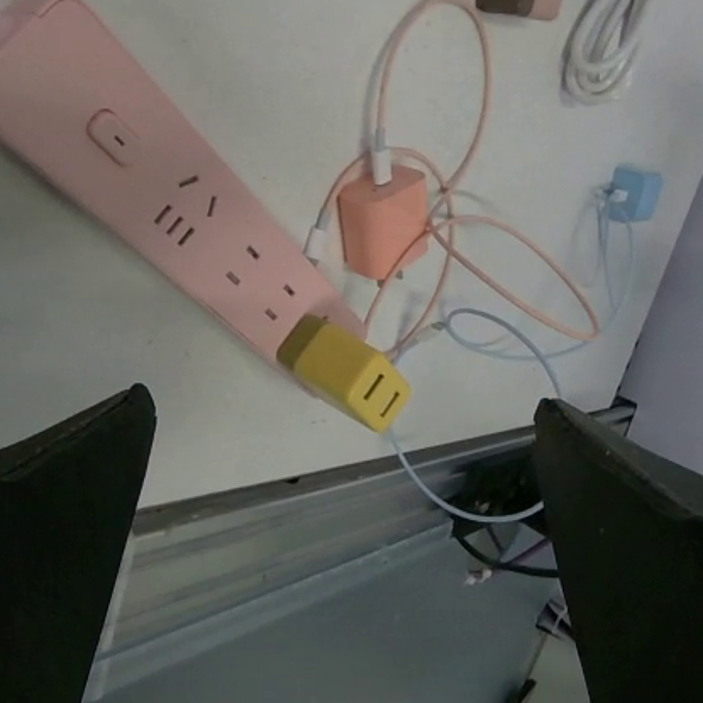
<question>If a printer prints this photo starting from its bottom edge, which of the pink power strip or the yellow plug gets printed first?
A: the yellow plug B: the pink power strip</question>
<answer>A: the yellow plug</answer>
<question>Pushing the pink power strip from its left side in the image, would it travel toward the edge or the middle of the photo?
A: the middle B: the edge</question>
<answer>A: the middle</answer>
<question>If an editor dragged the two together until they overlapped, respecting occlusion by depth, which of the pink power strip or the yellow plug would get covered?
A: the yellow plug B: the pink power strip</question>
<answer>A: the yellow plug</answer>
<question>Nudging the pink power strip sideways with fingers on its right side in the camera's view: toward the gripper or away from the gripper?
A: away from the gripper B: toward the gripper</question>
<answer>A: away from the gripper</answer>
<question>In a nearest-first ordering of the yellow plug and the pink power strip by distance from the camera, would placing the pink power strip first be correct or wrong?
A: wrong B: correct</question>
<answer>B: correct</answer>
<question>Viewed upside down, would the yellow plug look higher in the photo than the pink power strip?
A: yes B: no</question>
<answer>A: yes</answer>
